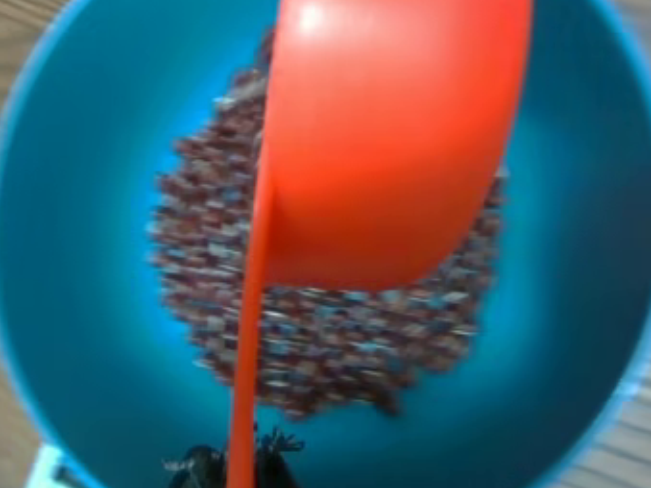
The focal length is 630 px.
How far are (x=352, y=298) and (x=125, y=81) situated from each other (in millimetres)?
99

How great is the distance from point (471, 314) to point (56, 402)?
0.405ft

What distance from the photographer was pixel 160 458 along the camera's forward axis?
161 millimetres

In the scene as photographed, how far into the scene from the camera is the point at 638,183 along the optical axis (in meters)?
0.144

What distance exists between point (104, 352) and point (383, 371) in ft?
0.276

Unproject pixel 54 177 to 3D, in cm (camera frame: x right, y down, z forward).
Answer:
(-8.2, -2.0, 18.1)

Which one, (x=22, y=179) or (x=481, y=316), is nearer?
(x=22, y=179)

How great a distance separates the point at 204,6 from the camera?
0.621ft

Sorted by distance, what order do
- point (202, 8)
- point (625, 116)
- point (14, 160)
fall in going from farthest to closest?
point (202, 8)
point (14, 160)
point (625, 116)

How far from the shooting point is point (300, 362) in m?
0.193

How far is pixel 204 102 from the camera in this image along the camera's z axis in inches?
8.52

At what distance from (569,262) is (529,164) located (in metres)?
0.034

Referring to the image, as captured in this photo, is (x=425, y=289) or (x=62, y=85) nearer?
(x=62, y=85)

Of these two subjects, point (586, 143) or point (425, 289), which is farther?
point (425, 289)

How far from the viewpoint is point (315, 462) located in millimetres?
178

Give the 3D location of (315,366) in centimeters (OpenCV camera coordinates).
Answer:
(-0.3, 3.7, 19.2)

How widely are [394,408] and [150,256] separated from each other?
0.093 m

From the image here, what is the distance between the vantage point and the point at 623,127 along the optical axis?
14.7 centimetres

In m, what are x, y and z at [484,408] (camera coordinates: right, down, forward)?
(0.043, 0.046, 0.178)

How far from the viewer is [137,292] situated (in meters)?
0.201

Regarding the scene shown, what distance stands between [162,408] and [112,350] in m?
0.024

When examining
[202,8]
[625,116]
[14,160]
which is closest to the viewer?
[625,116]

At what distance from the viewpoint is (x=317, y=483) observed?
16.8 cm
